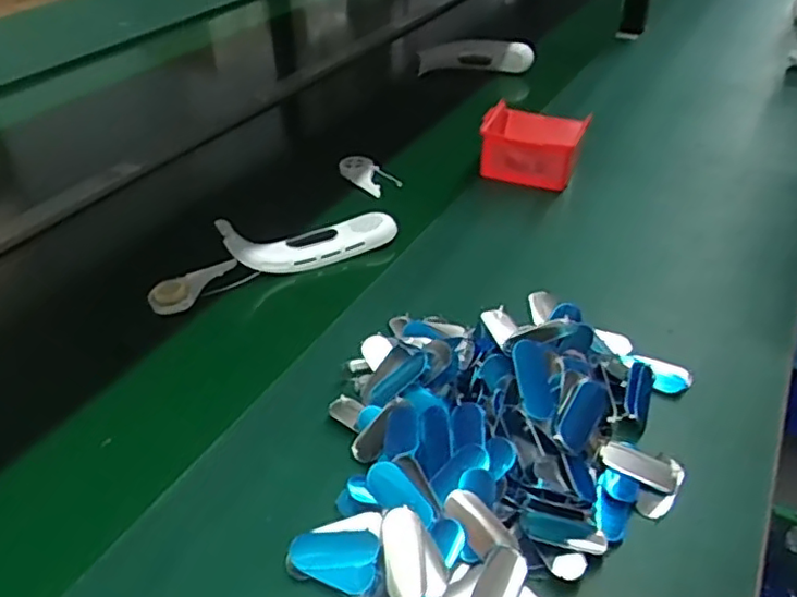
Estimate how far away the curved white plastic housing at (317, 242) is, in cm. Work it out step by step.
Opposite edges: (222, 242), (397, 234)
Actual size ≈ 19.0 cm
Size in the image = sqrt((397 - 222)^2 + (242 - 234)^2) = 175 px
Focal length ≈ 680 px
Depth = focal length * actual size / size in the image = 680 * 19.0 / 175 = 73.8 cm
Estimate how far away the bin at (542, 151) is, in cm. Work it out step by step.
Opposite edges: (479, 132), (579, 149)
Actual size ≈ 13.3 cm
Size in the image = sqrt((579 - 479)^2 + (149 - 132)^2) = 101 px
Depth = focal length * actual size / size in the image = 680 * 13.3 / 101 = 89.5 cm
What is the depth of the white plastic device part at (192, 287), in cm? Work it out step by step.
Opposite edges: (147, 294), (236, 265)
Actual size ≈ 9.5 cm
Size in the image = sqrt((236 - 147)^2 + (294 - 265)^2) = 94 px
Depth = focal length * actual size / size in the image = 680 * 9.5 / 94 = 68.7 cm
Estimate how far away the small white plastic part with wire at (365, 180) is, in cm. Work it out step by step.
Opposite edges: (353, 155), (399, 188)
Actual size ≈ 7.4 cm
Size in the image = sqrt((399 - 353)^2 + (188 - 155)^2) = 57 px
Depth = focal length * actual size / size in the image = 680 * 7.4 / 57 = 88.3 cm
